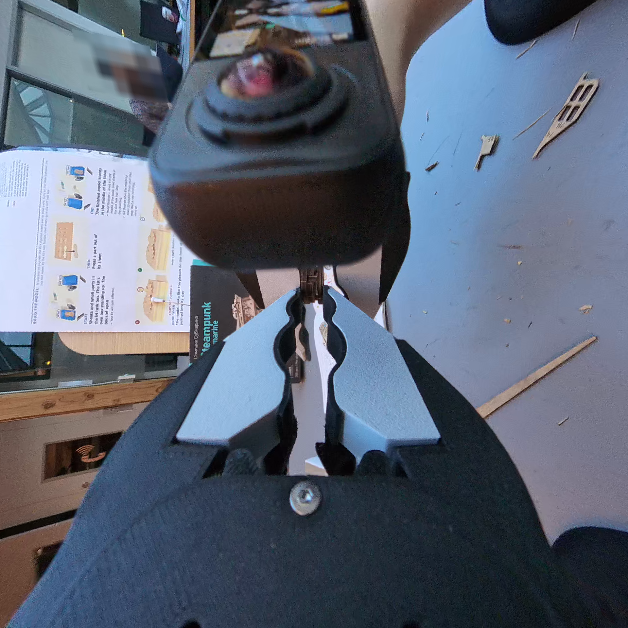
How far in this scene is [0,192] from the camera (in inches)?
16.07

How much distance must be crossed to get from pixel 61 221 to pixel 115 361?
12.392 feet

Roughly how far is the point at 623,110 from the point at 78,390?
2926 mm

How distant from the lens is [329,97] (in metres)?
0.046

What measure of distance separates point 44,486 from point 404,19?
514.7cm

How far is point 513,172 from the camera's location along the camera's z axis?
0.662ft

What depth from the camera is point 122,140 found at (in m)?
3.687

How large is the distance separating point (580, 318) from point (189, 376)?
22.8 cm

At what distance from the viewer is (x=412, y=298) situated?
27.5 cm

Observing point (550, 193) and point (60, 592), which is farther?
point (550, 193)

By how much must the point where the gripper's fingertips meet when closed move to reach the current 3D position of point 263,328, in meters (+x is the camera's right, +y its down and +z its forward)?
(-0.019, 0.020, -0.051)

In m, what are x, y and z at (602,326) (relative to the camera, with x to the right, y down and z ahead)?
(0.176, 0.008, 0.161)

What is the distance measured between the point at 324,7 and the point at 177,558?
123 mm

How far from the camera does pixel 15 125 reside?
3.137 m

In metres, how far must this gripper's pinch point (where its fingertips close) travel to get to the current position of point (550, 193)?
0.182

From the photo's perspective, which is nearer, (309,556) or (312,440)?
(309,556)

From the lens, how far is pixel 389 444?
6.3 cm

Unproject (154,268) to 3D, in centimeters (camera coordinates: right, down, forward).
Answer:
(-26.6, -7.5, 43.8)

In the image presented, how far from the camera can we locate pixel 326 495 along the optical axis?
5.1cm

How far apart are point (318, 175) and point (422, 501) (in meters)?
0.060

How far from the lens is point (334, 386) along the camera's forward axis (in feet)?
0.255

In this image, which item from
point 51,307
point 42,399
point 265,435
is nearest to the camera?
point 265,435

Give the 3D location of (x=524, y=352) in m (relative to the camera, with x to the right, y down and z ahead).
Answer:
(0.154, 0.028, 0.194)

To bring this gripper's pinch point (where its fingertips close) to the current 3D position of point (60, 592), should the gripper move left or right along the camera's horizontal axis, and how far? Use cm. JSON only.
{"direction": "left", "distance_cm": 4.0}

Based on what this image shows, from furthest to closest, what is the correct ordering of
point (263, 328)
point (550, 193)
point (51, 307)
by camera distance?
1. point (51, 307)
2. point (550, 193)
3. point (263, 328)

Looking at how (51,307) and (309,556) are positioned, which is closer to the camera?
(309,556)

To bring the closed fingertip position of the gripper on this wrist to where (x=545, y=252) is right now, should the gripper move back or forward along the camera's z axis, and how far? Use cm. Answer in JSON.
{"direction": "forward", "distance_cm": 3.2}
